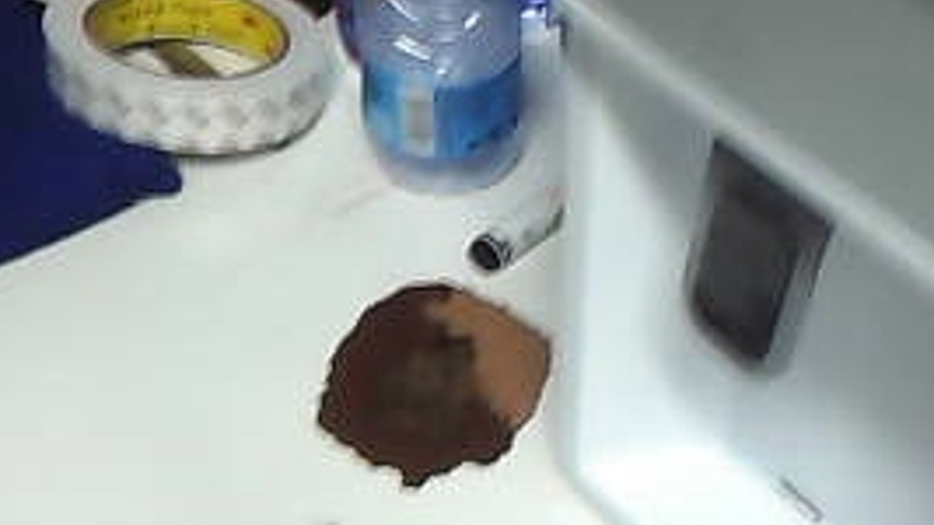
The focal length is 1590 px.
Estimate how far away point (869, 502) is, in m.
0.513
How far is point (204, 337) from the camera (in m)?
0.609
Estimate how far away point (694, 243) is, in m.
0.439
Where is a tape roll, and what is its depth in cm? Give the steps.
Pixel: (180, 61)
Opposite edges: (47, 61), (330, 61)
Size in pixels = 330 - 47 = 283 px
Actual size ≈ 11.4 cm
Distance = focal length * actual size / size in pixels = 1590 * 11.4 / 283 = 64.0 cm
